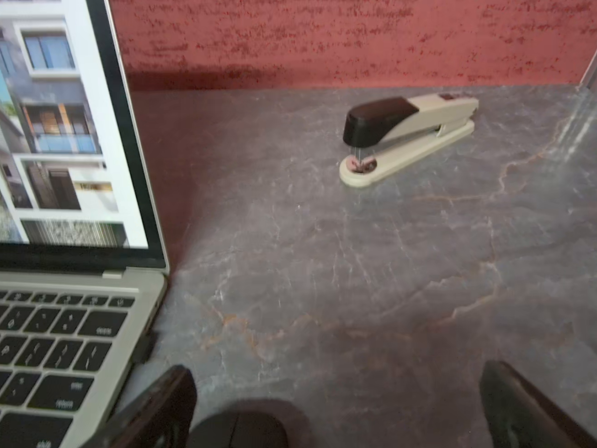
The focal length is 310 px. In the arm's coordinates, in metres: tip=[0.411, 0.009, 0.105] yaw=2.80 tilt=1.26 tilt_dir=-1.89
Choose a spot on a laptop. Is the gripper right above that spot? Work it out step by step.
Laptop: pixel (10, 273)
Spot straight below the gripper: (347, 446)
Gap right in the image ≈ -0.246 m
Gap up in the image ≈ 0.096 m
Image right, in the arm's axes = (cos(yaw), sin(yaw)) = (cos(2.80), sin(2.80)) = (-0.942, 0.335)
Image up, in the arm's axes = (-sin(yaw), cos(yaw)) = (-0.335, -0.942)
Move = gap right × image right + gap up × image up = -0.246 × (-0.942, 0.335) + 0.096 × (-0.335, -0.942) = (0.200, -0.173) m
New position = tip + move = (0.411, 0.009) + (0.200, -0.173) = (0.611, -0.164) m
Length of the move = √(0.200² + (-0.173)²) = 0.264 m
Lined up (within 0.02 m)? 0.264 ≥ 0.02, so no
